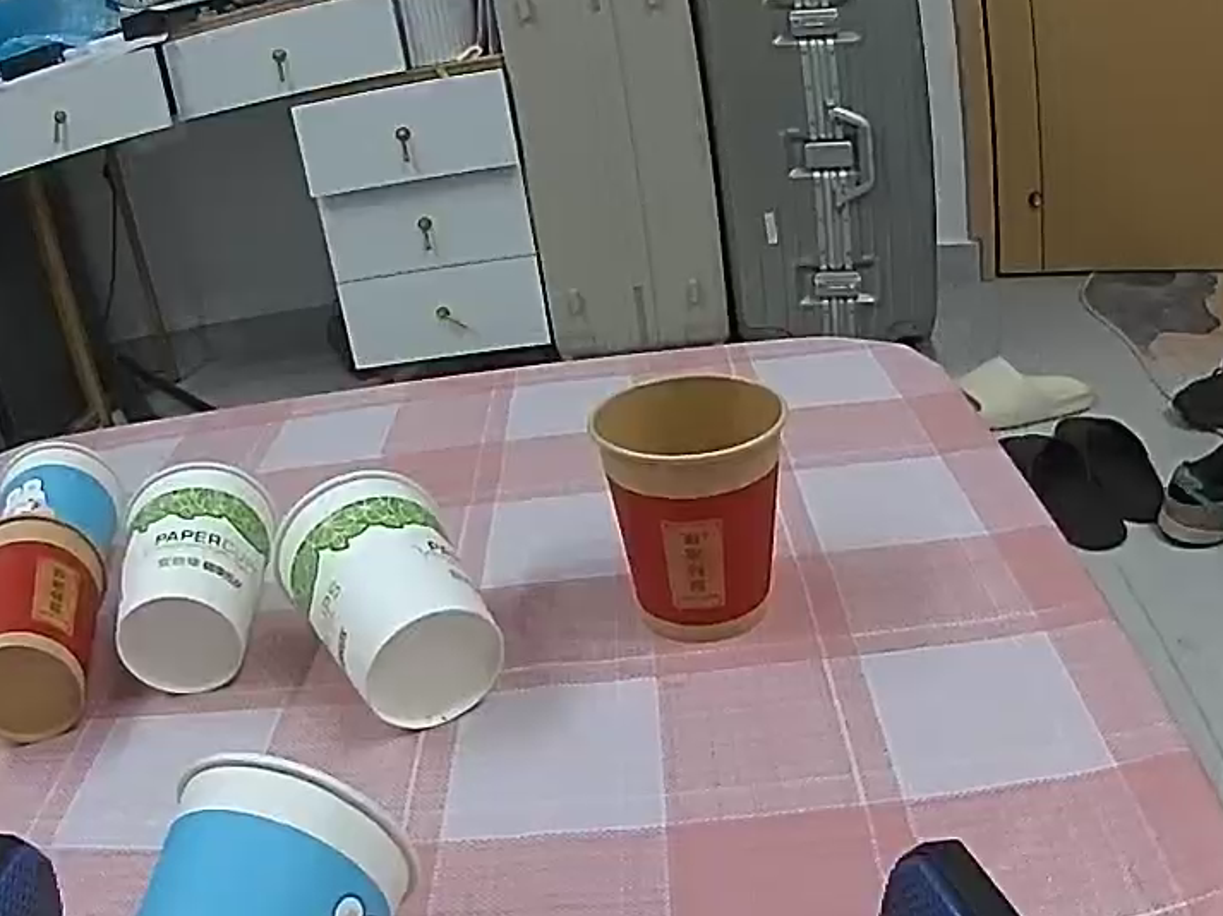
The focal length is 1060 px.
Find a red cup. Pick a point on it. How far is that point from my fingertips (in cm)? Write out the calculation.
Where the fingertips would meet: at (472, 854), depth ≈ 12.9 cm
Red cup: at (692, 505), depth ≈ 36.0 cm
Forward = object depth - fingertip depth = 36.0 - 12.9 = 23.1 cm
Right of the fingertips ≈ 7.8 cm
Down from the fingertips ≈ -5.7 cm
Straight-line distance = √(forward² + right² + down²) = √(23.1² + 7.8² + (-5.7)²) = 25.0 cm
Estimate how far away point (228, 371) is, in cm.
243.5
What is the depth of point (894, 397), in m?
0.549
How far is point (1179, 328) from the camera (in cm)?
184.0
